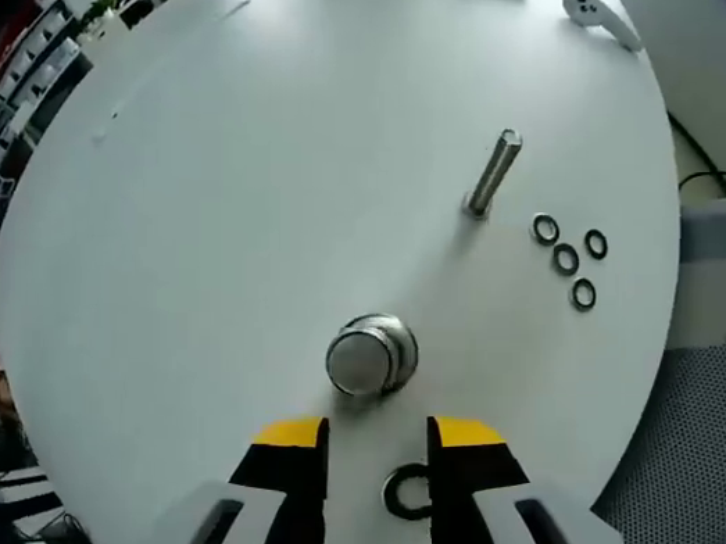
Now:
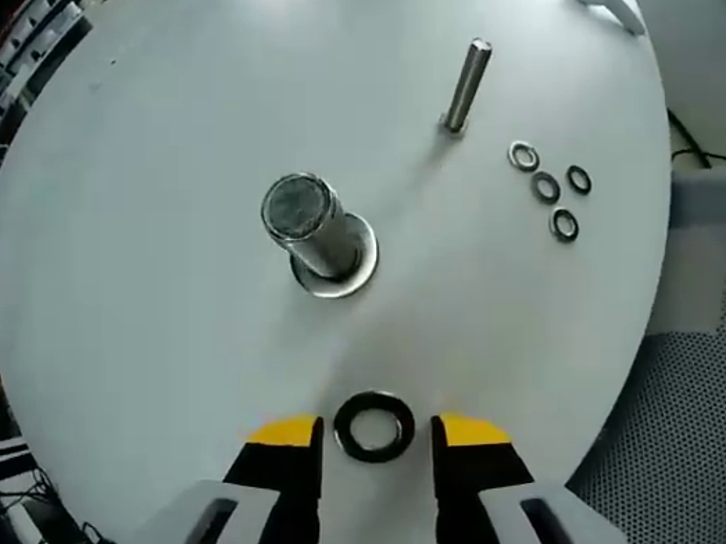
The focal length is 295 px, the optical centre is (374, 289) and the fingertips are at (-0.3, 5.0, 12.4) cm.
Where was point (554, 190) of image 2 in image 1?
[573, 261]
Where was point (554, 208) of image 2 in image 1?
[574, 279]
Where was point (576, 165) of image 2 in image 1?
[594, 229]
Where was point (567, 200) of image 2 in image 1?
[585, 268]
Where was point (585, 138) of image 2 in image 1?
[596, 186]
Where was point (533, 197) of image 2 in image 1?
[554, 270]
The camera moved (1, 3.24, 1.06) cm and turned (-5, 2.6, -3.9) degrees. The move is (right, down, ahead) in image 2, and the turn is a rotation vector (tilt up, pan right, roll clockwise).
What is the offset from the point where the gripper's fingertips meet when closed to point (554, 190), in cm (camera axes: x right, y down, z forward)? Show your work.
Match in image 1: (573, 261)
Lens distortion: too large to triangulate
Depth ≈ 13.5 cm
Right of the camera ≈ 10.0 cm
Down from the camera ≈ -5.5 cm
Offset = (right, down, depth) - fingertips = (10.0, -5.5, 13.5) - (-0.3, 5.0, 12.4) = (10.3, -10.5, 1.1) cm
Would closing now pinch that exact spot? no
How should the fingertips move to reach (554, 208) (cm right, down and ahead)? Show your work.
Match in image 1: (574, 279)
Lens distortion: too large to triangulate
Depth ≈ 13.4 cm
Right of the camera ≈ 9.7 cm
Down from the camera ≈ -4.3 cm
Offset = (right, down, depth) - fingertips = (9.7, -4.3, 13.4) - (-0.3, 5.0, 12.4) = (10.0, -9.3, 1.0) cm
Would closing now pinch that exact spot? no
